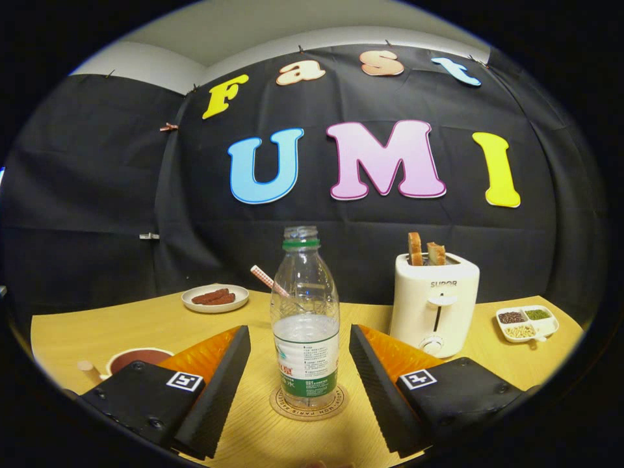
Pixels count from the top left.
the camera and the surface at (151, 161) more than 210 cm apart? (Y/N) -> N
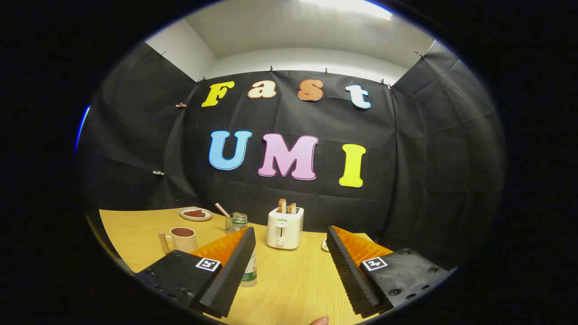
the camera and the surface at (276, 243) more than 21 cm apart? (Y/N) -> Y
